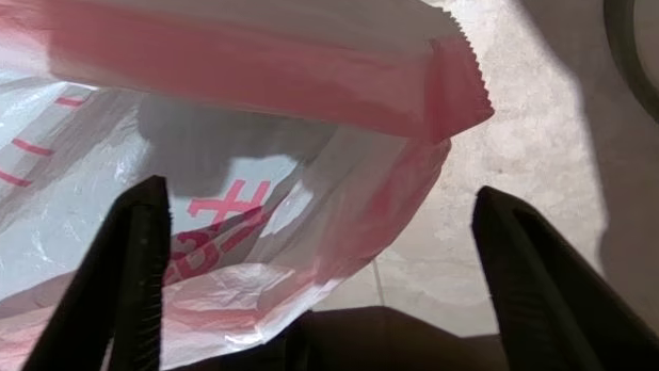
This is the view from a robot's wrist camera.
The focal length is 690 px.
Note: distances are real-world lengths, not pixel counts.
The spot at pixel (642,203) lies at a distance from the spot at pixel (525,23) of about 18.6 centimeters.
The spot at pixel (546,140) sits 52.3 centimeters from the camera.
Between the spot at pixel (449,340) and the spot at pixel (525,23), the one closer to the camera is the spot at pixel (525,23).
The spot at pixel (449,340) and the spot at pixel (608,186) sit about 20.9 centimeters from each other.
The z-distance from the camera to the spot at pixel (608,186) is 54.6 centimeters.
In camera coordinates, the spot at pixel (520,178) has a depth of 54.6 centimeters.
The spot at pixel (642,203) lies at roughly 55.4 centimeters from the camera.
